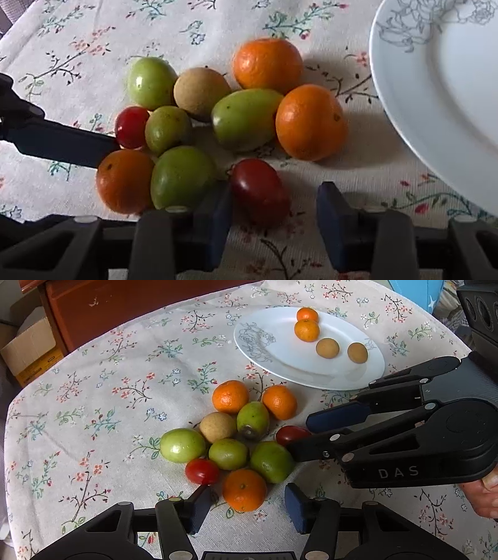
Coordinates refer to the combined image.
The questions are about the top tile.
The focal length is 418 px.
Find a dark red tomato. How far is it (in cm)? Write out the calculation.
Location: (259, 190)
Opposite edges: (241, 160), (279, 224)
Apparent size = √((279 − 241)² + (224 − 160)²) = 74 px
True size ≈ 3.0 cm
Distance = focal length × true size / apparent size = 418 × 3.0 / 74 = 16.9 cm
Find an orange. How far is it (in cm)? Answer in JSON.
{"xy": [125, 181], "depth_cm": 17.0}
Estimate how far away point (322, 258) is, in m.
0.153
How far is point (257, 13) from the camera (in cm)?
26.2
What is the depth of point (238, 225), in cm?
16.8
